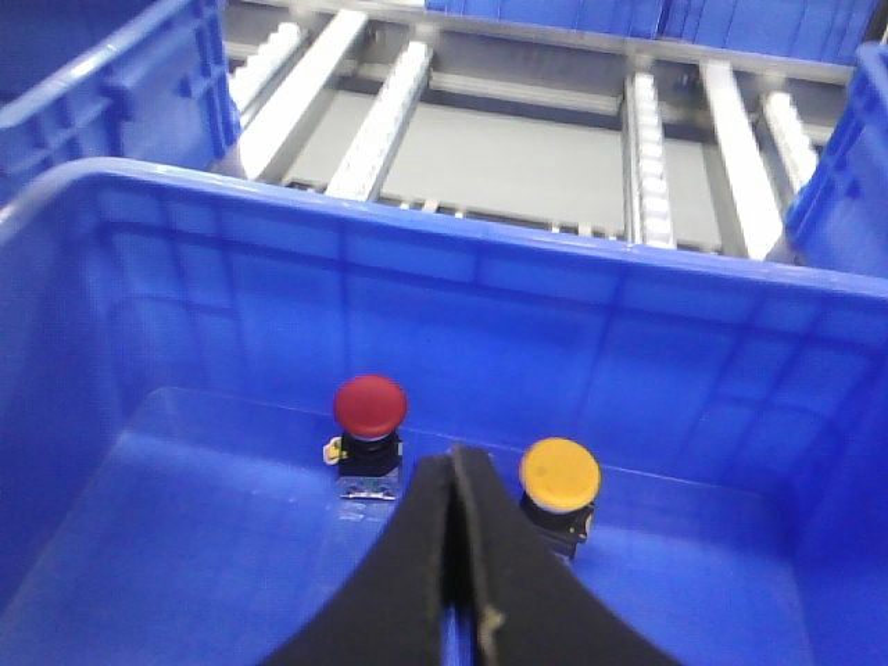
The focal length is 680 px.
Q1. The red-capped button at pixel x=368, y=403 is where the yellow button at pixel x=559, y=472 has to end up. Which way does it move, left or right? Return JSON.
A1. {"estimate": "left"}

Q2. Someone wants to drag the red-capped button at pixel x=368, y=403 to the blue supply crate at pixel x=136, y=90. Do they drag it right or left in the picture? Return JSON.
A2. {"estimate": "left"}

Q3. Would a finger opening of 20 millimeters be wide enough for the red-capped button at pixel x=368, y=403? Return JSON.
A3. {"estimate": false}

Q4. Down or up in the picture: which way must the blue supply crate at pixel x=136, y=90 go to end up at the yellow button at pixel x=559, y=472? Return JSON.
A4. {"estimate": "down"}

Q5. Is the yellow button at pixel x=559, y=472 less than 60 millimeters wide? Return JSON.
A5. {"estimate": true}

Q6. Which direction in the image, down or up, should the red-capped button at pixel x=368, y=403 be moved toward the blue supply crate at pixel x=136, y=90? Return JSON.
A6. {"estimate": "up"}

